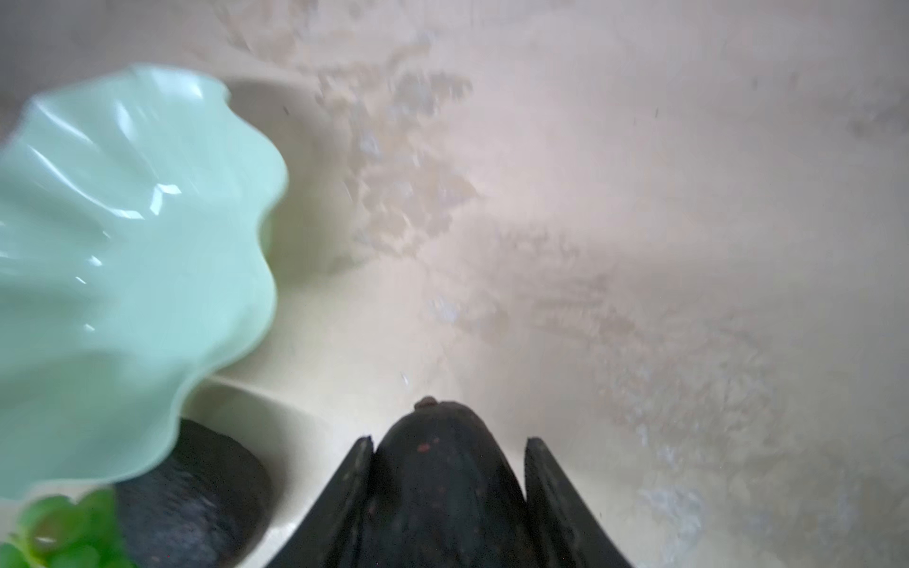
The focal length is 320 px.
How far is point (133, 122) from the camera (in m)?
0.218
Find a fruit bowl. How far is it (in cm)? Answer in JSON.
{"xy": [143, 182], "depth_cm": 23.6}
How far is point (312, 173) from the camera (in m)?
0.245
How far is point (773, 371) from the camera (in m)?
0.179
